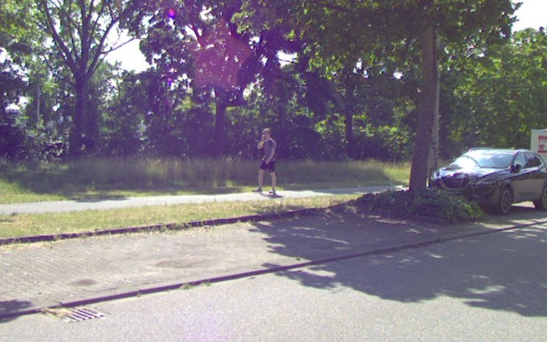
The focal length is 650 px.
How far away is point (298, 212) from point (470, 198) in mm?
4516

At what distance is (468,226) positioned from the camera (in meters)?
14.3

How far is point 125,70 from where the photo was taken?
32054 mm

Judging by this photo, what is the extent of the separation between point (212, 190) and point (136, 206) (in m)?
5.44

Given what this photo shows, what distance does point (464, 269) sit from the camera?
30.2ft

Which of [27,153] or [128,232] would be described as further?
[27,153]

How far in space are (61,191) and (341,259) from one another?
856cm

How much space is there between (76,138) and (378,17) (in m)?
16.7

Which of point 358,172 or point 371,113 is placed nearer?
point 358,172

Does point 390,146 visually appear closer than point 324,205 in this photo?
No

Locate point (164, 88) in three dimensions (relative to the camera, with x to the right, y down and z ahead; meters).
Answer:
(-6.80, -4.97, 39.86)

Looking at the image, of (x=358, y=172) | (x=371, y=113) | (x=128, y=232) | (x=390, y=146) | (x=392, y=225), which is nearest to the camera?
(x=128, y=232)

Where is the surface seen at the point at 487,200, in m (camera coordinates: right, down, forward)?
(5.08, 0.69, 16.87)

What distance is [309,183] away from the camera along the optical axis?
73.3 feet

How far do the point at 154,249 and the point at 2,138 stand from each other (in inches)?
779

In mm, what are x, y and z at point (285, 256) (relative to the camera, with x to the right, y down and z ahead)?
(142, 1173, 9489)

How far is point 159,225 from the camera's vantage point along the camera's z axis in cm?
1108

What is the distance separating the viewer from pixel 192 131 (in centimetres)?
4033

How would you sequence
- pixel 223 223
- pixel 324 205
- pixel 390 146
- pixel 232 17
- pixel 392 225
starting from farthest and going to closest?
1. pixel 390 146
2. pixel 232 17
3. pixel 324 205
4. pixel 392 225
5. pixel 223 223

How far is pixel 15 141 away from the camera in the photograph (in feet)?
89.5

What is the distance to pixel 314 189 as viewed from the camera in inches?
804

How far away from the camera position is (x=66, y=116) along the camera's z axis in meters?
35.5

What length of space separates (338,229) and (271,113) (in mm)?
28670
